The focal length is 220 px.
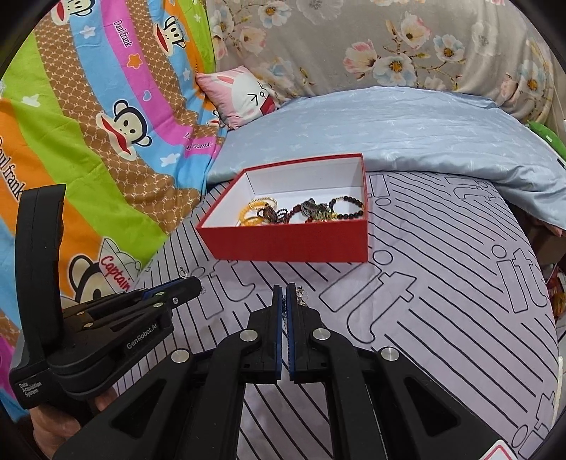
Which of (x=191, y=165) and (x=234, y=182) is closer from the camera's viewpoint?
(x=234, y=182)

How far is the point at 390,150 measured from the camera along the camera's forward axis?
372mm

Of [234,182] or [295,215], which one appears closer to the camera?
[295,215]

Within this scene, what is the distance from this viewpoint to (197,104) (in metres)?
0.761

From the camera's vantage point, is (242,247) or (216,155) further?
(216,155)

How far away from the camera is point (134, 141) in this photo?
0.465 metres

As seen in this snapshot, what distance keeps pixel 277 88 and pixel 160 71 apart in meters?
0.671

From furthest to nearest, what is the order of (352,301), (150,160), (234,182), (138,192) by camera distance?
(150,160)
(138,192)
(234,182)
(352,301)

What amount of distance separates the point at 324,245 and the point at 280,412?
0.184 meters

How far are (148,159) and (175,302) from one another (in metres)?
0.539

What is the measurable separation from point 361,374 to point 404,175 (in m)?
0.400

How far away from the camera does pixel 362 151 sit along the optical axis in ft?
1.321

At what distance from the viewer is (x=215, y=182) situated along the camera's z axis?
0.548 meters

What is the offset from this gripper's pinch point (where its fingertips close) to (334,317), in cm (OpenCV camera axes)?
(5.1, 4.6, 8.4)

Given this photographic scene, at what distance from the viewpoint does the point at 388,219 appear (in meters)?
0.292

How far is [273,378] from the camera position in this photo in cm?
6.4

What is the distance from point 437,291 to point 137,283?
0.468 metres

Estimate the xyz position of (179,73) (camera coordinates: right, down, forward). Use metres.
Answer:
(-0.410, -0.645, 0.604)

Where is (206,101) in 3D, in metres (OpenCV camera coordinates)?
(-0.362, -0.633, 0.827)

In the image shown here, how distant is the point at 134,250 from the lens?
0.369 metres

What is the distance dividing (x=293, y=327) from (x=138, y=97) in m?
0.766

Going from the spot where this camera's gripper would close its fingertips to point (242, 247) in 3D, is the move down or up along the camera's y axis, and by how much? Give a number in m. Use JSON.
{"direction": "up", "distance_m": 0.025}

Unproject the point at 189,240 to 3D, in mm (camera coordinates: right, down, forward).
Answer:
(-180, 4, 391)

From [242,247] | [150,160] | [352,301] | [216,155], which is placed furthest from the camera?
[216,155]

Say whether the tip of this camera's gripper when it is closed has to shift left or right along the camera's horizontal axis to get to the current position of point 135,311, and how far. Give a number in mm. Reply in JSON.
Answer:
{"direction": "left", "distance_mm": 91}

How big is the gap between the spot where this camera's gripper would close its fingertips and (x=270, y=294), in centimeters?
13.3

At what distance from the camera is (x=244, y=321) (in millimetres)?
240
